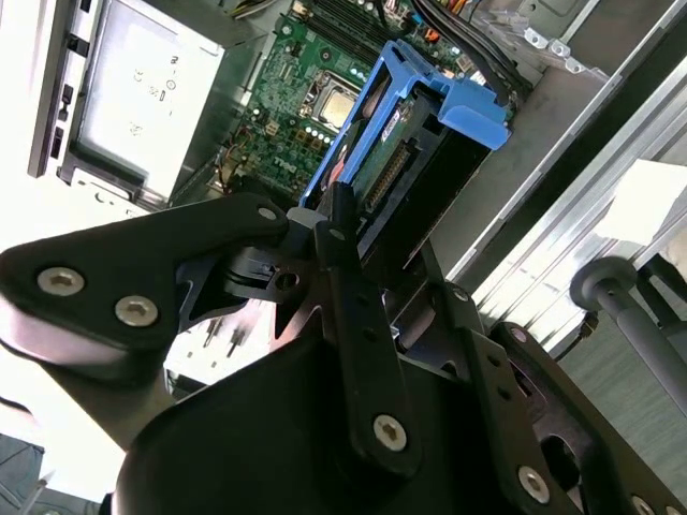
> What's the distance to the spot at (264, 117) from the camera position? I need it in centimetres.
Roughly 45 centimeters.
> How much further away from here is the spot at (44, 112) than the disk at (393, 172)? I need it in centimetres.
Roughly 17 centimeters.
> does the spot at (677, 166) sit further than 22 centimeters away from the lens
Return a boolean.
True
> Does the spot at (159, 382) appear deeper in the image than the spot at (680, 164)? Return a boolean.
False
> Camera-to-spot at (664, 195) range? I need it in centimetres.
Roughly 48 centimeters.
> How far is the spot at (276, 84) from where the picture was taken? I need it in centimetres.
Roughly 43 centimeters.
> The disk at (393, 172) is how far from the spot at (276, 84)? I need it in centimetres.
Roughly 34 centimeters.
